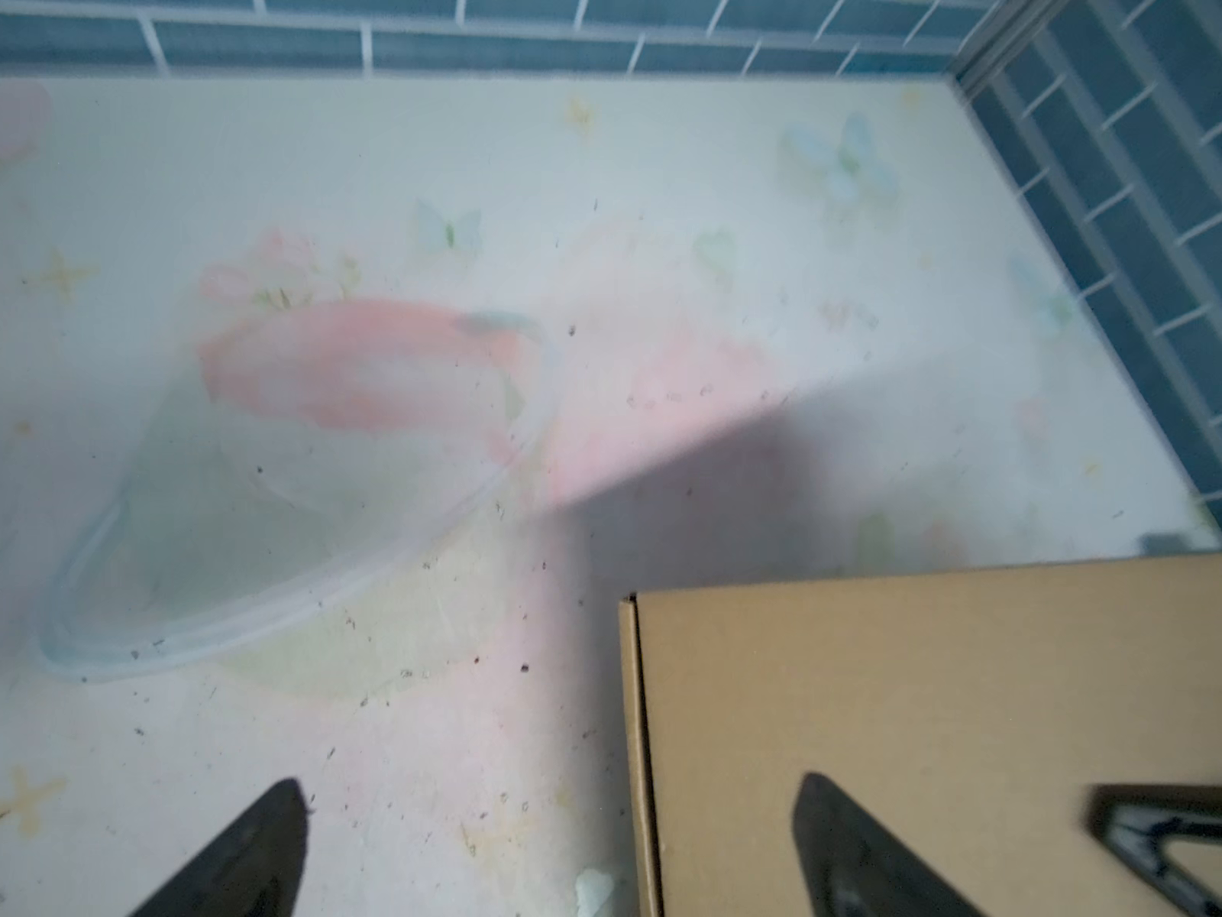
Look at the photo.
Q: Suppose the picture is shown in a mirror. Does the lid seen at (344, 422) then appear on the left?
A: no
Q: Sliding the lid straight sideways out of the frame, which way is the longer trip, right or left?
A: right
